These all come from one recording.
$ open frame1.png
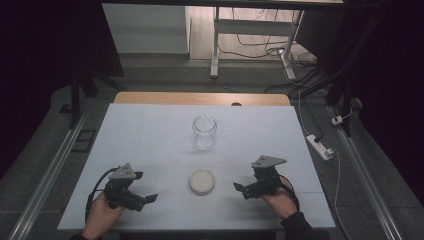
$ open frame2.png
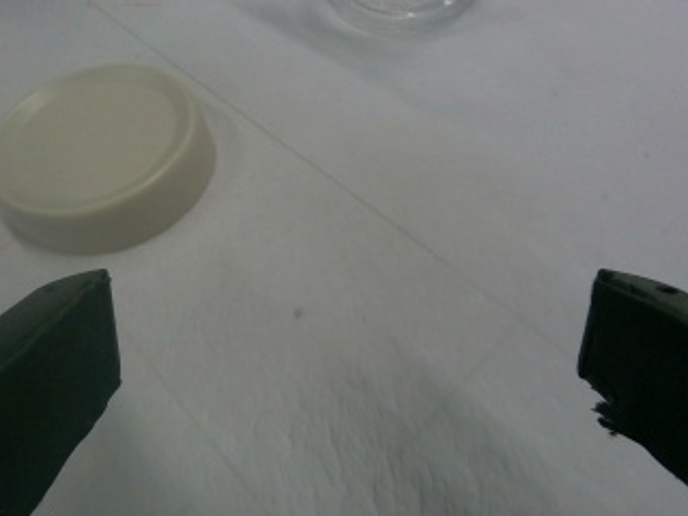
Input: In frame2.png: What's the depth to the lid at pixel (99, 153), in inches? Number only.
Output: 6.3
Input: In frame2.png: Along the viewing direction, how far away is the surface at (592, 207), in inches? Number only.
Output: 6.7
